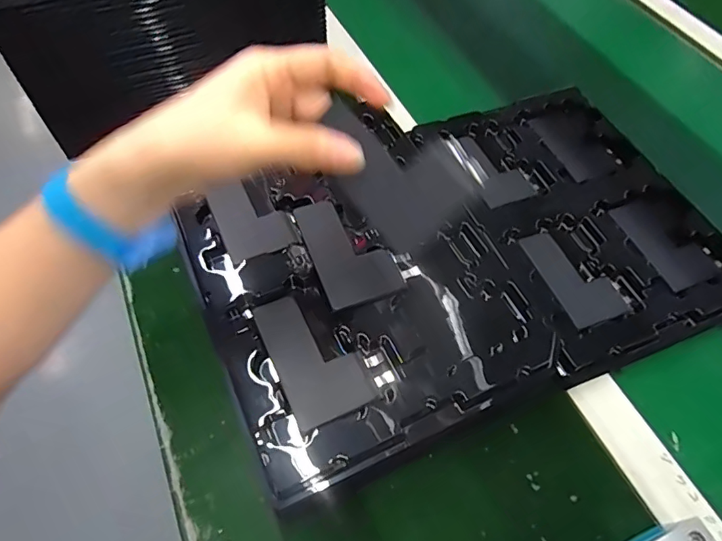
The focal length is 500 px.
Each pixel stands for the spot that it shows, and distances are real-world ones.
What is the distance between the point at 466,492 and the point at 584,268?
0.218m

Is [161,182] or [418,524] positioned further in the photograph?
[418,524]

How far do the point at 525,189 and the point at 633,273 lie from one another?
4.90 inches

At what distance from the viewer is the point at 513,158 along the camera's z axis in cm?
50.4

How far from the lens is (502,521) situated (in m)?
0.346

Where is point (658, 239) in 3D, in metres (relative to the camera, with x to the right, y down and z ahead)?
(0.269, -0.028, 0.453)

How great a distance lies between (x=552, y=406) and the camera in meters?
0.388

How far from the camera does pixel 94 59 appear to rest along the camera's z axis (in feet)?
1.604

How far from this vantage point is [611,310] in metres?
0.417

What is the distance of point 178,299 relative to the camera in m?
0.436

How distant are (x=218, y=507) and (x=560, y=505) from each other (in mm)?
239

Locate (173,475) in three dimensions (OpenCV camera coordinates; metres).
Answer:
(-0.135, 0.147, 0.362)

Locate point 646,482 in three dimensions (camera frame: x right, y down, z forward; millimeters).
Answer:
(202, 151, 356)

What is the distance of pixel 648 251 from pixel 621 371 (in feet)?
0.374

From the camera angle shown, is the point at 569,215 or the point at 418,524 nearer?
the point at 418,524

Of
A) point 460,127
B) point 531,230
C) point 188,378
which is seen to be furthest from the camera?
point 460,127

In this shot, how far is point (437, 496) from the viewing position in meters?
0.353

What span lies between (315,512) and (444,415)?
0.118m

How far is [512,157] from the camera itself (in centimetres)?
50.4

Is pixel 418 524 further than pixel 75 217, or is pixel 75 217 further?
pixel 418 524

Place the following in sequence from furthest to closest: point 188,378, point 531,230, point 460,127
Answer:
point 460,127 → point 531,230 → point 188,378

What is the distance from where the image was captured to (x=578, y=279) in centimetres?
43.6

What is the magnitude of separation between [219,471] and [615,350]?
1.020ft
